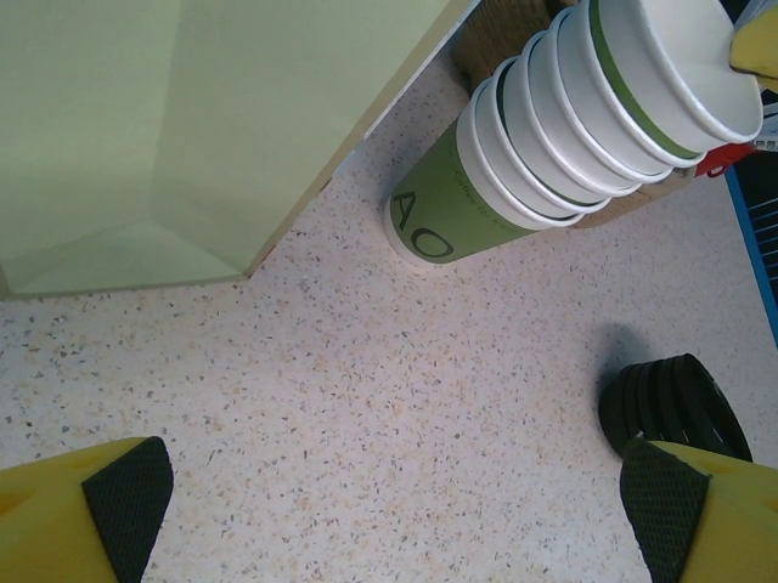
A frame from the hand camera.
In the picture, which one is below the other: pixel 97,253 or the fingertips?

the fingertips

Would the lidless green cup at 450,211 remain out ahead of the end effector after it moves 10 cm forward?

yes

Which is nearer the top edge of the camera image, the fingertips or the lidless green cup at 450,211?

the lidless green cup at 450,211

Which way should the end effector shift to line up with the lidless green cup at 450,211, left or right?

right

